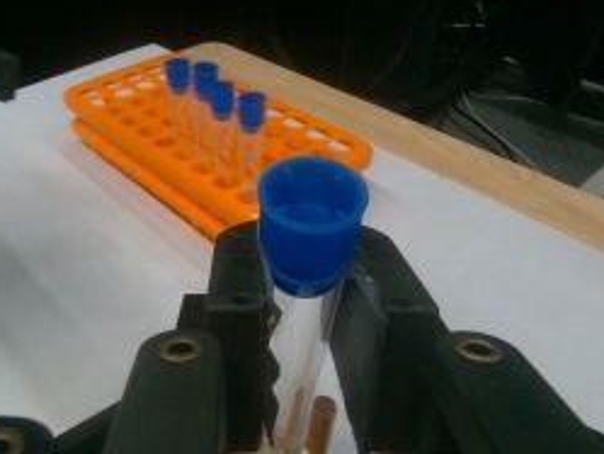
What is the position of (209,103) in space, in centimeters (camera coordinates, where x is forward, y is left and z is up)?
(30.2, 5.4, 7.1)

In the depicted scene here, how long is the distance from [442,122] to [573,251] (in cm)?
152.6

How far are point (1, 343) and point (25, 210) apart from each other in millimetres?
129

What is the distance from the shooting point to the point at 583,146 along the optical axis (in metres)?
1.760

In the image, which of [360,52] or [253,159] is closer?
[253,159]

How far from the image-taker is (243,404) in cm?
7.8

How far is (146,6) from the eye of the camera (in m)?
1.339

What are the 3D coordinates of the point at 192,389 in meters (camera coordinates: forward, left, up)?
(0.060, 0.013, -0.019)

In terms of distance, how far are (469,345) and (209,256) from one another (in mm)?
297

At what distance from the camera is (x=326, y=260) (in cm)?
7.3

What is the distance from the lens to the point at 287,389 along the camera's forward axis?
90mm

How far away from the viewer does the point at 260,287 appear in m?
0.077

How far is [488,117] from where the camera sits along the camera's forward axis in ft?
6.187

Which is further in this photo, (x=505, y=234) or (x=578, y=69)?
(x=578, y=69)

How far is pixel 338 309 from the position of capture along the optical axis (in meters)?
0.088

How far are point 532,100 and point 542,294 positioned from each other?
1833mm

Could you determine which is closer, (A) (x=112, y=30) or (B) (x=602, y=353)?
(B) (x=602, y=353)

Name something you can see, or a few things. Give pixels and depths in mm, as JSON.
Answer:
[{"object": "blue-capped test tube", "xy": [304, 302], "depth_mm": 79}]
